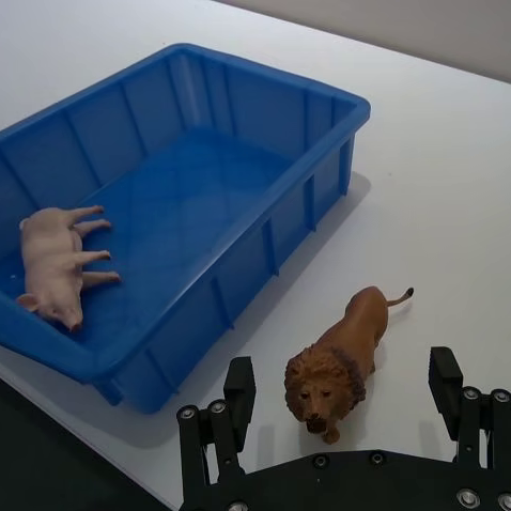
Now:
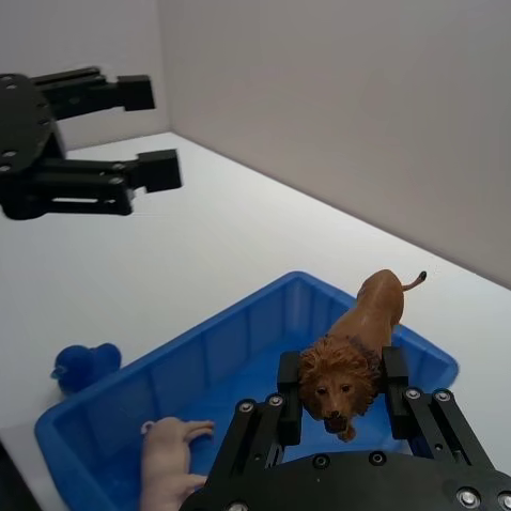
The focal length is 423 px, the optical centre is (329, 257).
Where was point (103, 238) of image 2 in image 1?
out of view
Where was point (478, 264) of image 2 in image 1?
[403, 37]
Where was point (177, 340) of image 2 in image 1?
[31, 118]
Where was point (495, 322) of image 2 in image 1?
[422, 89]
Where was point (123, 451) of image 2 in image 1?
[8, 253]
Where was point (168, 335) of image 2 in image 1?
hidden
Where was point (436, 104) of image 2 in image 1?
out of view
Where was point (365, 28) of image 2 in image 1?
out of view
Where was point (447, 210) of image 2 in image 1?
out of view
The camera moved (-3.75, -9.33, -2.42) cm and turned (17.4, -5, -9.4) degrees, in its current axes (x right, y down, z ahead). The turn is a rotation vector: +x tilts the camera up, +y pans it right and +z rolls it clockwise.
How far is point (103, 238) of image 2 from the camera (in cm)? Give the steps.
In image 1: out of view, so can't triangulate
Depth by eye ≈ 54.9 cm
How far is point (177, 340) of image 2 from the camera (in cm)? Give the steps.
In image 1: (31, 118)
Lens distortion: small
Corrected for the turn = (31, 118) rotated by (-17.4, 5, 9.4) degrees = (113, 216)
Parallax in y = 216 - 340 = -124 px
Pixels from centre = 216 - 257 = -41 px
Depth = (focal length × move down - pixels from centre × move ahead) / parallax = (423 × (-9.33) - (-41) × (-2.42)) / (-124) = (-3946.59 - 99.22) / (-124) = -4045.81 / (-124) = 32.6 cm
